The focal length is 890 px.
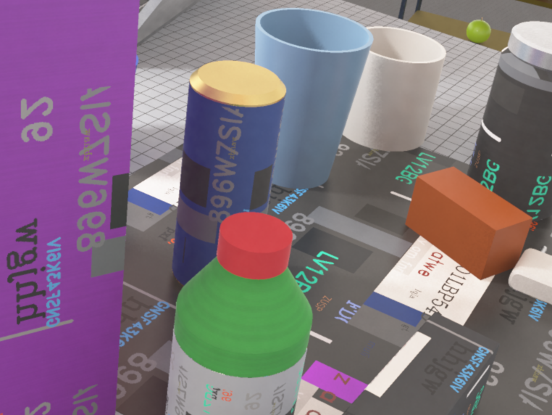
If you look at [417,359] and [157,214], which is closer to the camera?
[417,359]

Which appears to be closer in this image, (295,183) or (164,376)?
(164,376)

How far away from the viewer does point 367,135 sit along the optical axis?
2.393ft

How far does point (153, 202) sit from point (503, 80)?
0.259 metres

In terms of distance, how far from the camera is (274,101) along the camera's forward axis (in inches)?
18.60

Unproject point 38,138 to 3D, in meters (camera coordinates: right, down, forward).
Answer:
(-0.090, -0.026, 0.337)

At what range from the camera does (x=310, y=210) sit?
635mm

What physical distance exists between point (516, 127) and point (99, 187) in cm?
35.6

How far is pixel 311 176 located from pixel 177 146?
111mm

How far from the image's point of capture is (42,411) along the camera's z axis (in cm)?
41.2

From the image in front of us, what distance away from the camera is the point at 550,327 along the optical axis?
0.555m

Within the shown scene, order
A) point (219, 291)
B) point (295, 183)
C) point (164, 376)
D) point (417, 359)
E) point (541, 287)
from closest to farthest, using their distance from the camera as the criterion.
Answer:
point (219, 291), point (417, 359), point (164, 376), point (541, 287), point (295, 183)

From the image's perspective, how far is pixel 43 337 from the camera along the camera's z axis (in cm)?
39.0

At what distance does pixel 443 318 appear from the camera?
0.473 m

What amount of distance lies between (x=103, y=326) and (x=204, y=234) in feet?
0.376

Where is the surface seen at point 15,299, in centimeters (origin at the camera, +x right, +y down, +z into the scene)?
(-10.8, 3.8, 37.0)

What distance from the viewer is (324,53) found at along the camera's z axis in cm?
59.1

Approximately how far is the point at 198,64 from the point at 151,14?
0.081m

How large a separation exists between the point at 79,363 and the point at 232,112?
0.150 metres

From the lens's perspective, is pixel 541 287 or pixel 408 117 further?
pixel 408 117

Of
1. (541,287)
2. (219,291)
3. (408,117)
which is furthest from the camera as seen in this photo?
(408,117)

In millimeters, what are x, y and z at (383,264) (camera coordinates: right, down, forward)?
(71, 38, 589)

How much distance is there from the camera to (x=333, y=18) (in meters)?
0.657
